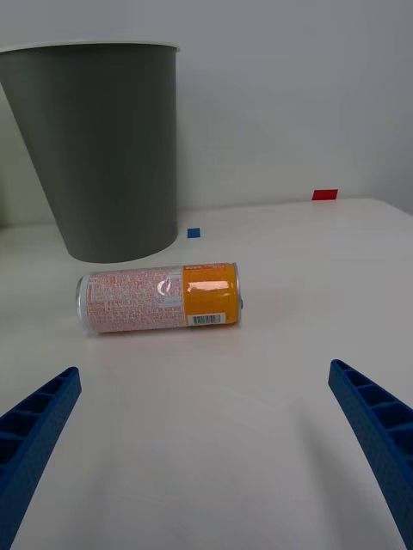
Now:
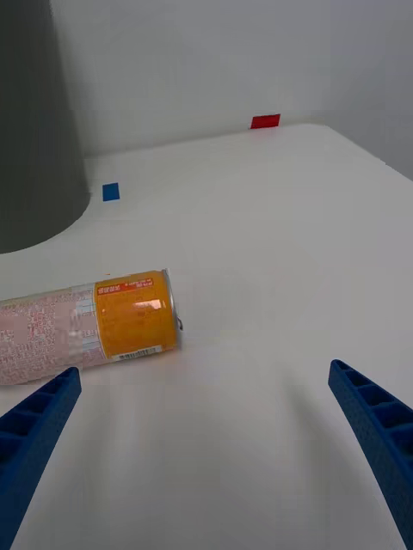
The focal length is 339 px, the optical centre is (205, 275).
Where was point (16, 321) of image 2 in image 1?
[128, 279]
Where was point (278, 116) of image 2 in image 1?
[336, 191]
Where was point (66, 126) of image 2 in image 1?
[172, 178]
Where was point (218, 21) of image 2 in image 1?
[289, 119]
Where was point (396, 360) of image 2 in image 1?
out of view
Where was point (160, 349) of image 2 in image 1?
[224, 319]
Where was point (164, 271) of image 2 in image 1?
[234, 263]
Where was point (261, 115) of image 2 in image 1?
[321, 189]
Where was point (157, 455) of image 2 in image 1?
[213, 386]
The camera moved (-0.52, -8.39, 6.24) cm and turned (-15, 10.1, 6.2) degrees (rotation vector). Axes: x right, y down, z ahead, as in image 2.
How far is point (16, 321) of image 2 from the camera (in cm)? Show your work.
Match in image 1: (128, 279)
Lens distortion: small
Without the rotation = (128, 279) rotated by (15, -10.1, -6.2) degrees = (54, 199)
Shift in y = 199 - 321 = -122 px
Pixels from centre = 199 - 275 = -76 px
Depth = (focal length * move down - pixels from centre * move ahead) / shift = (339 * (-8.39) - (-76) * 6.24) / (-122) = (-2844.21 - (-474.24)) / (-122) = -2369.97 / (-122) = 19.4 cm
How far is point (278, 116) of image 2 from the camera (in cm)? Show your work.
Match in image 1: (336, 191)
Lens distortion: small
Without the rotation = (336, 191) rotated by (15, -10.1, -6.2) degrees = (266, 83)
Shift in y = 83 - 116 = -33 px
Pixels from centre = 83 - 275 = -192 px
Depth = (focal length * move down - pixels from centre * move ahead) / shift = (339 * (-8.39) - (-192) * 6.24) / (-33) = (-2844.21 - (-1198.08)) / (-33) = -1646.13 / (-33) = 49.9 cm
